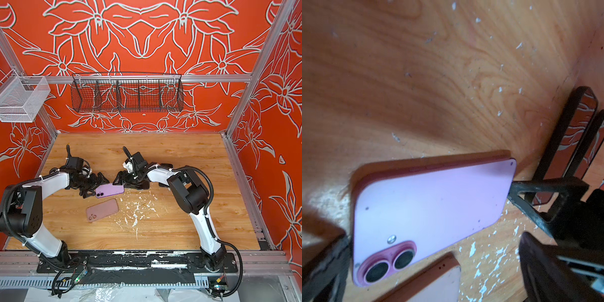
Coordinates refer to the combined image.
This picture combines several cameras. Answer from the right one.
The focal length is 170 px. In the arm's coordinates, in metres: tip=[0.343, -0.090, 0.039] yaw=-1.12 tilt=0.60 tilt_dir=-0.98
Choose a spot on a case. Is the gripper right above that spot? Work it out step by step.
Case: pixel (437, 285)
Where the gripper would land: (412, 218)
Gap right in the image ≈ 0.019 m
Gap up in the image ≈ -0.079 m
Image right, in the arm's axes = (cos(yaw), sin(yaw)) = (cos(-1.12), sin(-1.12)) = (0.436, -0.900)
Image up, in the arm's axes = (-sin(yaw), cos(yaw)) = (0.900, 0.436)
Move = gap right × image right + gap up × image up = 0.019 × (0.436, -0.900) + (-0.079) × (0.900, 0.436) = (-0.063, -0.052) m
Goal = tip + move = (0.343, -0.090) + (-0.063, -0.052) = (0.280, -0.142) m
Length of the move = √((-0.063)² + (-0.052)²) = 0.082 m
Lined up (within 0.02 m)? 0.082 ≥ 0.02, so no
